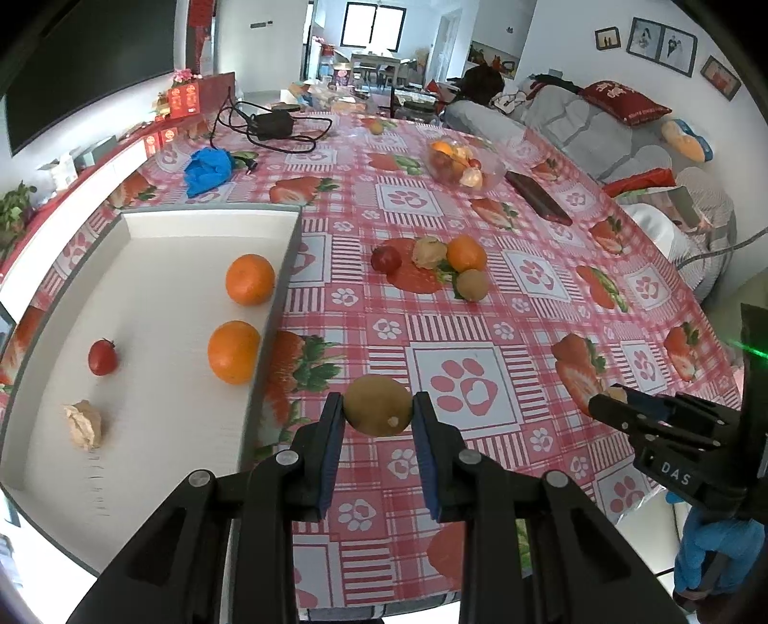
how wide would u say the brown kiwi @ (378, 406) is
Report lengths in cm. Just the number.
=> 2.7
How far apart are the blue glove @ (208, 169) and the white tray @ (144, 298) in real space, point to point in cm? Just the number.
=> 23.4
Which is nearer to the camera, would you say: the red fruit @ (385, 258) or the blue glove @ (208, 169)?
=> red fruit
